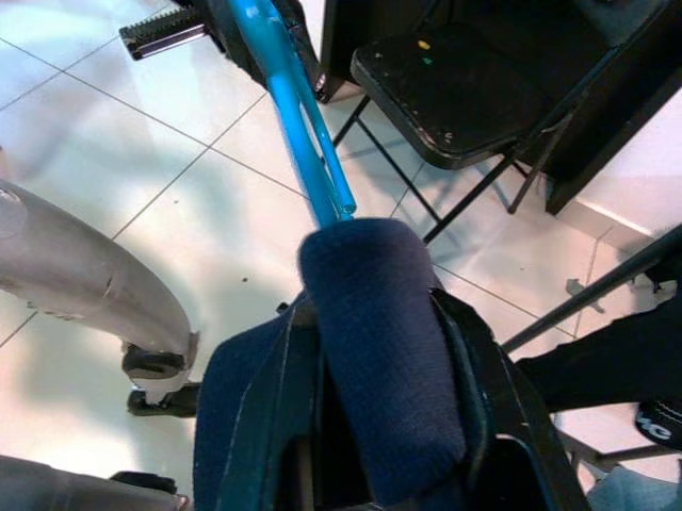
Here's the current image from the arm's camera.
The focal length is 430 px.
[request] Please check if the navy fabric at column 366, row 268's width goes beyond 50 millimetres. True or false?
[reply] False
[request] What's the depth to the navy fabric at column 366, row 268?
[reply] 7.6 centimetres
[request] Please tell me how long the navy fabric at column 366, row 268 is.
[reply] 4.6 centimetres
